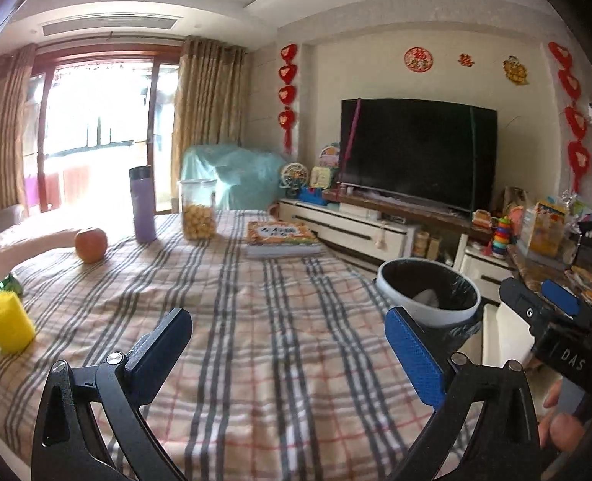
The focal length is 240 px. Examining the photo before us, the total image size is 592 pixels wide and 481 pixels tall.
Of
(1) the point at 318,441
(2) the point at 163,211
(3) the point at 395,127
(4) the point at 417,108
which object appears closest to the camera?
(1) the point at 318,441

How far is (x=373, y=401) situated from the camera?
7.25 inches

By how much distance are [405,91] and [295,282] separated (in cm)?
181.9

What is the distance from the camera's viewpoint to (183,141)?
2207 mm

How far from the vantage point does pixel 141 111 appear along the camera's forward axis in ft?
8.963

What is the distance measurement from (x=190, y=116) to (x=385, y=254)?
2383 mm

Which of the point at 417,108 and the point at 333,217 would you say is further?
the point at 333,217

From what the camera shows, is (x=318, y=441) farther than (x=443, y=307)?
No

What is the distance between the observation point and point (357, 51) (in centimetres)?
155.6

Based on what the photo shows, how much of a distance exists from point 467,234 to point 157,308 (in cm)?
149.0

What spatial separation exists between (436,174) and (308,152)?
4.268 ft

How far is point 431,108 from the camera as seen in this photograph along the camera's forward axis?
3.980 ft

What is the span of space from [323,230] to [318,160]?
76.1 cm

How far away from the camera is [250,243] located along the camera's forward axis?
0.488 m

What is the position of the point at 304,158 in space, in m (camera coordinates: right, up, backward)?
(0.084, 0.813, -2.255)

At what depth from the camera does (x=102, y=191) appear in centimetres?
272.7

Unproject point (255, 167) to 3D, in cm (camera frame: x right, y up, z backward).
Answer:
(-36.7, 67.2, -209.3)

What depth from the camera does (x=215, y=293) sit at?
1.129 ft

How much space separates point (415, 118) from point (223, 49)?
7.822ft

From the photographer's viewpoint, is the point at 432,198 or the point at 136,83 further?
the point at 136,83

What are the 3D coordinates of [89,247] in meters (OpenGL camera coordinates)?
(-0.459, -0.014, -0.377)

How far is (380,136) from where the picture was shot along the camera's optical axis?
153.1 cm

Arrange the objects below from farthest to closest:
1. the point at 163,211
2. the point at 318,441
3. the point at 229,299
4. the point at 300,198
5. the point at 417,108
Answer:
the point at 163,211
the point at 300,198
the point at 417,108
the point at 229,299
the point at 318,441
